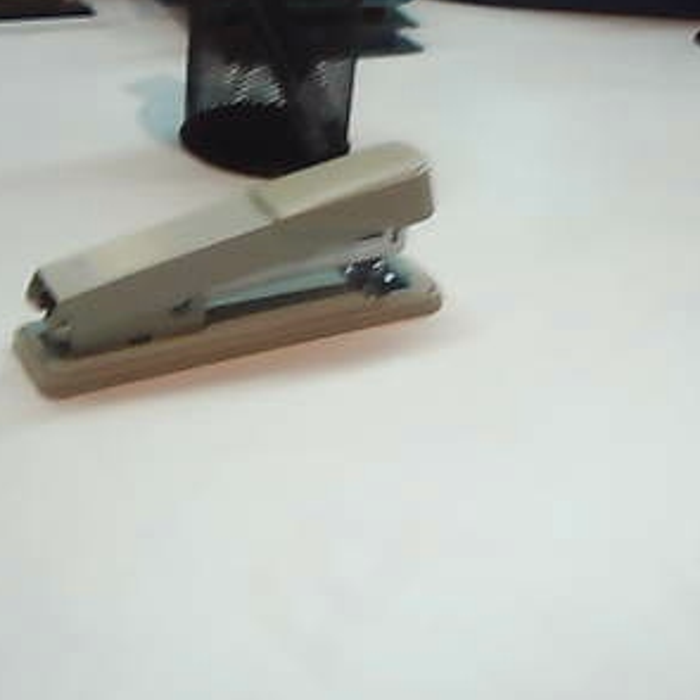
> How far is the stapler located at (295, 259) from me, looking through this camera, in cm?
37.1 centimetres
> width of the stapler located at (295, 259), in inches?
2.0 inches
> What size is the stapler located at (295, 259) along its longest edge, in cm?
13.3 centimetres
